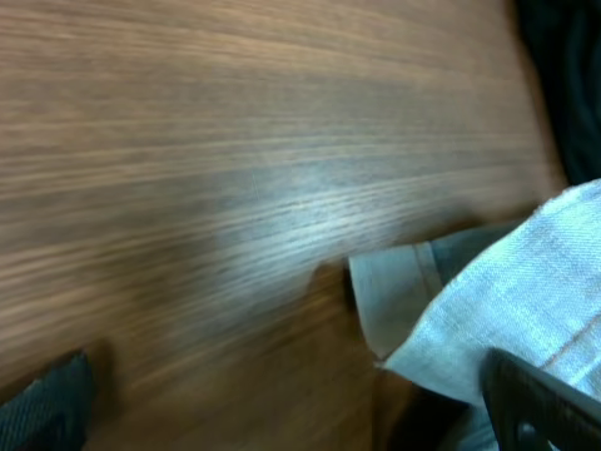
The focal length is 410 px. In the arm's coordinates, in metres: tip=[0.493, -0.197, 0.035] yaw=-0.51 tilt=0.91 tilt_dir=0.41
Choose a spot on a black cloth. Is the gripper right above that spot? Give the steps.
Black cloth: pixel (596, 39)
Where the gripper would land: (203, 355)
Error right in the image: about 0.290 m
Error up in the image: about 0.224 m
Image right, in the arm's axes = (cos(yaw), sin(yaw)) = (cos(-0.51), sin(-0.51)) = (0.873, -0.488)
Image up, in the arm's axes = (-sin(yaw), cos(yaw)) = (0.488, 0.873)
Move = error right * image right + error up * image up = 0.290 * (0.873, -0.488) + 0.224 * (0.488, 0.873) = (0.362, 0.054) m
Goal = tip + move = (0.493, -0.197) + (0.362, 0.054) = (0.855, -0.143) m
Distance to move = sqrt(0.362^2 + 0.054^2) = 0.366 m
Lined up (within 0.02 m)? 0.366 >= 0.02, so no
